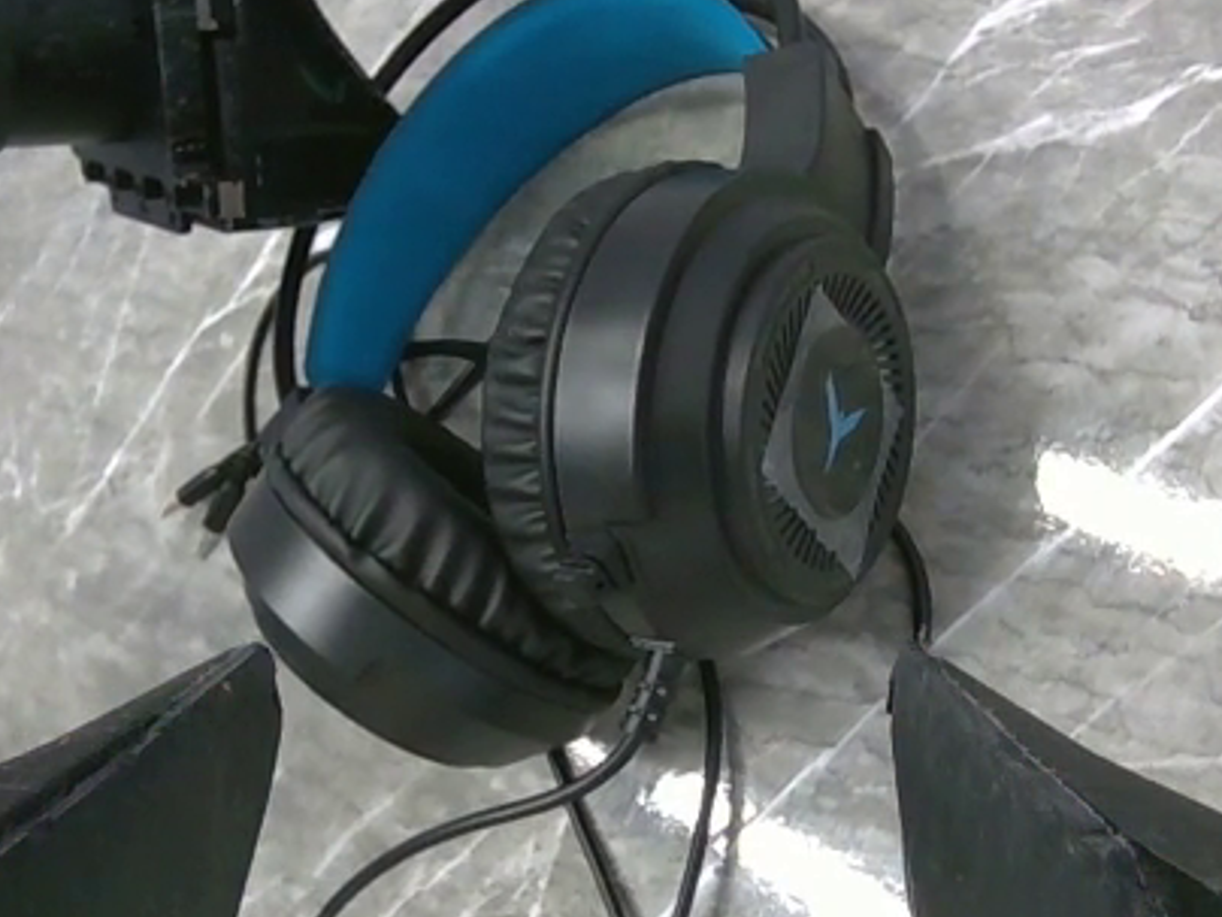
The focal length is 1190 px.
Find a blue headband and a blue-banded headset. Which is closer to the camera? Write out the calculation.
Blue headband: pixel (600, 40), depth ≈ 31.9 cm
Blue-banded headset: pixel (679, 485), depth ≈ 20.9 cm
Compare the depths: 20.9 < 31.9
Closer: blue-banded headset
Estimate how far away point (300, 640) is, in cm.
24.6
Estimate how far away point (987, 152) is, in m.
0.28
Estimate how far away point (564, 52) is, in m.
0.32
